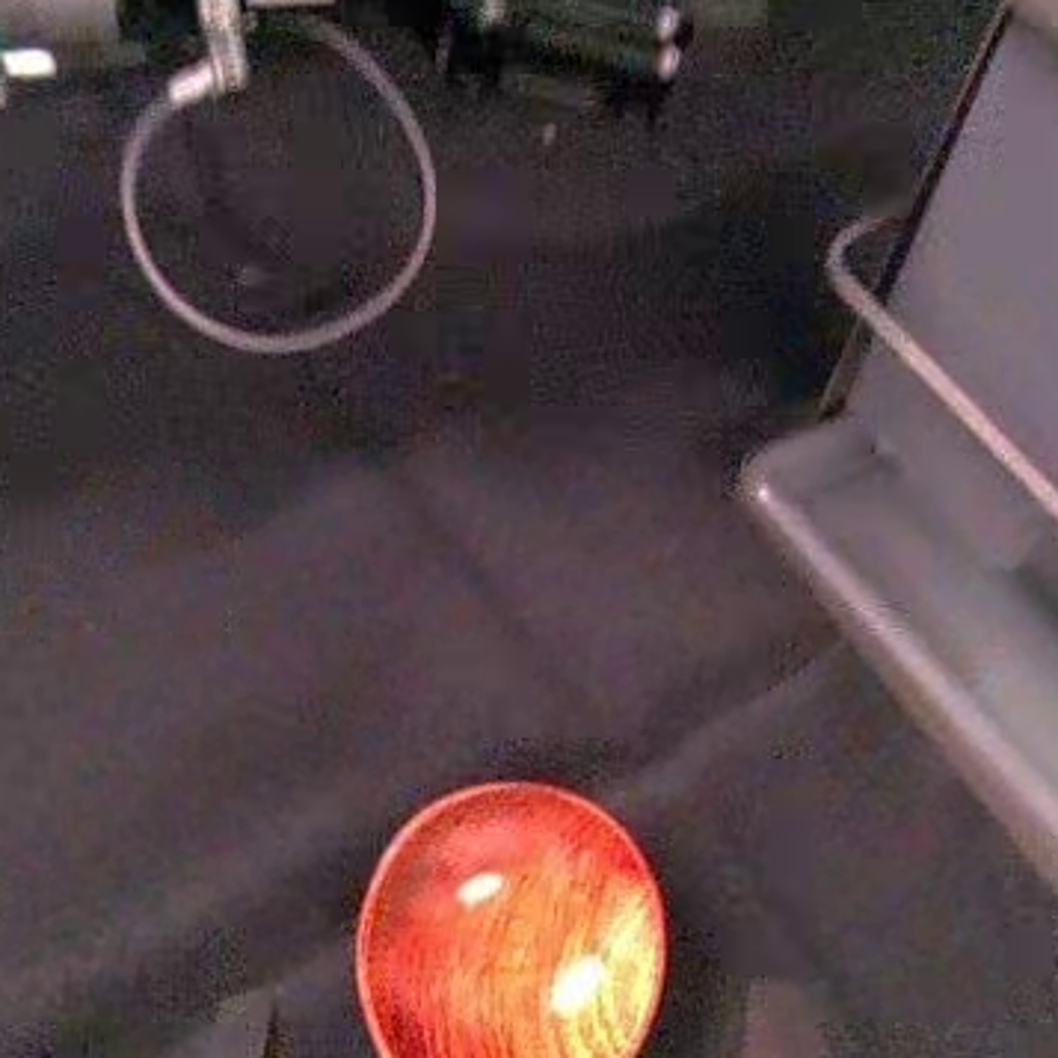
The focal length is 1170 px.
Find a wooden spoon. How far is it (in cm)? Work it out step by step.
Position in the image: (511, 935)
Opposite edges: (382, 1049), (662, 983)
Size in the image = sqrt((662 - 382)^2 + (1049 - 983)^2) = 288 px
Actual size ≈ 5.7 cm
Depth = focal length * actual size / size in the image = 1170 * 5.7 / 288 = 23.2 cm
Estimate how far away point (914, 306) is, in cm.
25.2
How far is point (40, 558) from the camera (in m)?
0.305
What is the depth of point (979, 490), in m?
0.255
